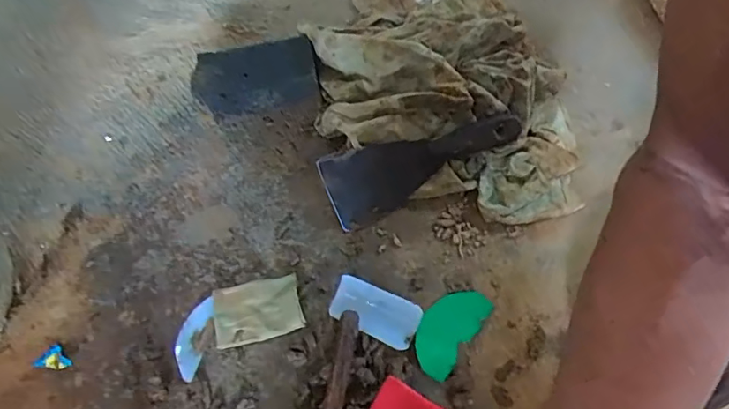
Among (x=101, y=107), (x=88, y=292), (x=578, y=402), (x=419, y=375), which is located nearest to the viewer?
(x=578, y=402)

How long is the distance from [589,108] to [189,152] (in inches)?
16.43

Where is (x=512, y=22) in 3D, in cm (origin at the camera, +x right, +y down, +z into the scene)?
(14.0, -17.3, 51.1)

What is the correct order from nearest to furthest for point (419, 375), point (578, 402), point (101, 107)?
1. point (578, 402)
2. point (419, 375)
3. point (101, 107)

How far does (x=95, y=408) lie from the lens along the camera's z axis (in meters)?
0.446

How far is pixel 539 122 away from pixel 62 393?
0.494 meters

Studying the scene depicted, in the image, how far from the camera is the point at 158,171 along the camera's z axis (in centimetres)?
55.0

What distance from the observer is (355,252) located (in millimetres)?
501

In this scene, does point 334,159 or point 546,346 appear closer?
point 546,346

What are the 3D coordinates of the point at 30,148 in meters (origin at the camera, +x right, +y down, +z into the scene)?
(-0.354, -0.059, 0.572)

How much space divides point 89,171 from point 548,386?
1.595 feet

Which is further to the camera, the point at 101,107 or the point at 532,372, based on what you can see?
the point at 101,107

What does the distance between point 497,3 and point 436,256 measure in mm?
304

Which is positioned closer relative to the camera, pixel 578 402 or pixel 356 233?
pixel 578 402

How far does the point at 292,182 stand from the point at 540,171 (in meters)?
0.241

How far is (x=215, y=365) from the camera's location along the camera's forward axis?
457 millimetres

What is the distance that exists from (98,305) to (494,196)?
376 mm

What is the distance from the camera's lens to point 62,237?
1.723ft

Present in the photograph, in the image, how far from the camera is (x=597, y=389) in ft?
0.766

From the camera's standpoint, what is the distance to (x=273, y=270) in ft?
1.616

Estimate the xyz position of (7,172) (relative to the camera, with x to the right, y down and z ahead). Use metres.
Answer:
(-0.366, -0.033, 0.554)

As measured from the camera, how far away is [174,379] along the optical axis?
1.480 ft

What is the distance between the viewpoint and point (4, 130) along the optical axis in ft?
1.905
